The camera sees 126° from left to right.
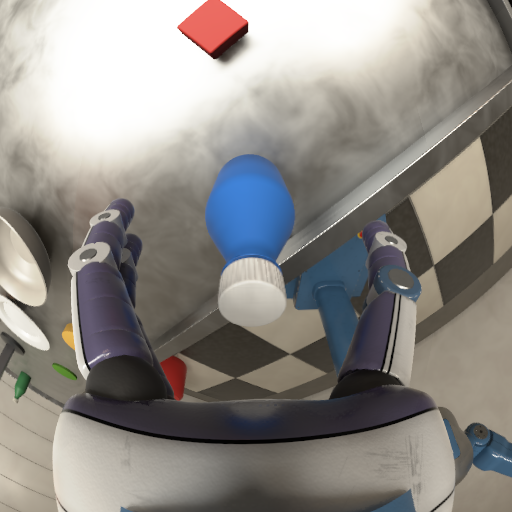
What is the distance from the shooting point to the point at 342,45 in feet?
0.469

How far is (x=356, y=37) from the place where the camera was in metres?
0.136

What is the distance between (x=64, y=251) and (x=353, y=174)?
0.396m

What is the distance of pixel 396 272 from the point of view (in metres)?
0.082

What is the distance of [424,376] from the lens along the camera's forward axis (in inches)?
74.03

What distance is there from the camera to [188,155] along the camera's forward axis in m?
0.207

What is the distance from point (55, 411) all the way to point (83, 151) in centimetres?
262.2

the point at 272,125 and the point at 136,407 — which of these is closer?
the point at 136,407

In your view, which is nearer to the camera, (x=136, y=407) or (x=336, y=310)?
(x=136, y=407)

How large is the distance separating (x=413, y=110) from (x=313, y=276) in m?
0.970

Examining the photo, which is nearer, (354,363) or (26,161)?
(354,363)

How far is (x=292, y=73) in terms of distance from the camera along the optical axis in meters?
0.163

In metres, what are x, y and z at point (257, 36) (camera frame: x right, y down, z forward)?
(0.001, -0.193, 0.141)

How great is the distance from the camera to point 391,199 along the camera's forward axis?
207 mm

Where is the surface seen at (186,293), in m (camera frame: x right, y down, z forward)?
(-0.097, 0.052, 0.314)

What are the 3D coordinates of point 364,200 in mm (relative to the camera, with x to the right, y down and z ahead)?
(107, -55, 209)

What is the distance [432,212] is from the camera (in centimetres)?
119.7

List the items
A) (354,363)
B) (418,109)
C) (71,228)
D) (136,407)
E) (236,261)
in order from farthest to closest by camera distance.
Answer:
1. (71,228)
2. (418,109)
3. (236,261)
4. (354,363)
5. (136,407)

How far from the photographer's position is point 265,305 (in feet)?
0.322

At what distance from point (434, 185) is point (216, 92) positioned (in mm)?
1477

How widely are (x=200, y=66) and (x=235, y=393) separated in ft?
10.200

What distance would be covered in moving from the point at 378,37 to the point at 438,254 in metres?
1.808

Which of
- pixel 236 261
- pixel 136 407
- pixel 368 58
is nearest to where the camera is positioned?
pixel 136 407
